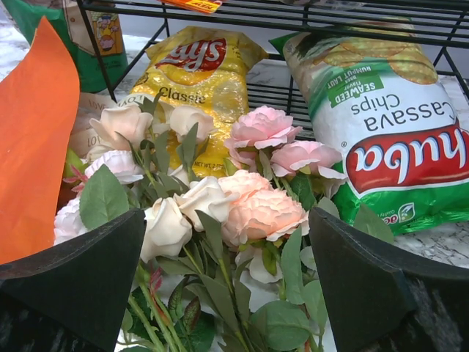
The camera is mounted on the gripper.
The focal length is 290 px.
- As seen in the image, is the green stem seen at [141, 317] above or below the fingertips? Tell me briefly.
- In the image, the green stem seen at [141, 317] is below the fingertips.
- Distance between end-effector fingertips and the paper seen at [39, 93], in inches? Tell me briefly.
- The separation between the fingertips and the paper seen at [39, 93] measures 13.1 inches.
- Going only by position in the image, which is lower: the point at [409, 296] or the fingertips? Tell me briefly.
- In the image, the point at [409, 296] appears lower than the fingertips.
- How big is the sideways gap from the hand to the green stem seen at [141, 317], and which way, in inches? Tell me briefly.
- Taken left-right from the claw, the green stem seen at [141, 317] is located 2.5 inches left.
